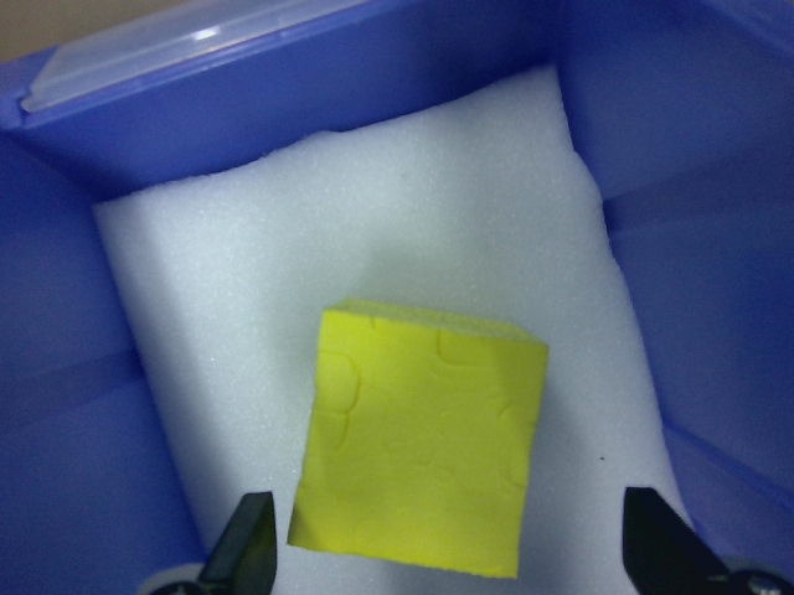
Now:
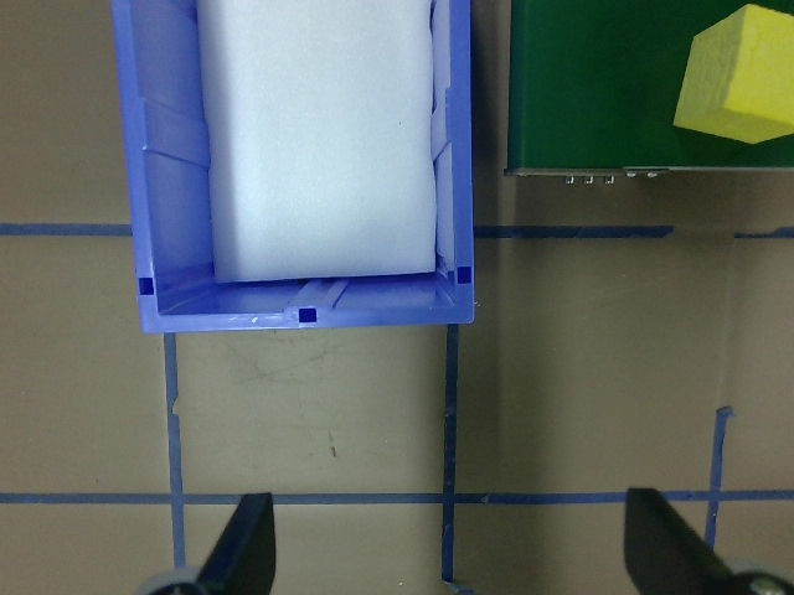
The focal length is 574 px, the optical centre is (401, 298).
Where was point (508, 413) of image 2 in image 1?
out of view
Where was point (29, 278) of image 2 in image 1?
out of view
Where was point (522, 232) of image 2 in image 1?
out of view
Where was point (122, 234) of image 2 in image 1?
out of view
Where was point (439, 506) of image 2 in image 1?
out of view
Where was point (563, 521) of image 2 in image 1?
out of view
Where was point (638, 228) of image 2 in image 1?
out of view
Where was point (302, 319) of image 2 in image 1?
out of view
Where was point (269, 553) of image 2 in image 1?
on the gripper
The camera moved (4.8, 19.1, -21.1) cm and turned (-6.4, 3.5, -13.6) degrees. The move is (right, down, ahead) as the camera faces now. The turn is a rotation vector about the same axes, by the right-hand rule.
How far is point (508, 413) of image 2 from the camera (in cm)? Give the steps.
In image 1: out of view, so can't triangulate
Depth by eye: about 50.9 cm
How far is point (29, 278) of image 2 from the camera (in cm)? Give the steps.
In image 1: out of view, so can't triangulate
Depth by eye: about 48.7 cm
